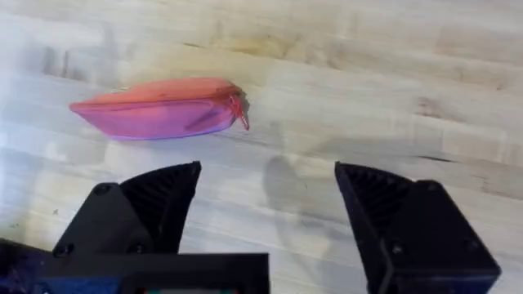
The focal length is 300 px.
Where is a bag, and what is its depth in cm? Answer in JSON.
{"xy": [159, 108], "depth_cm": 38.9}
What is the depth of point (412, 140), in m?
0.433
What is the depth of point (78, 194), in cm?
49.4
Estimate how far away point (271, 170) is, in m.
0.457
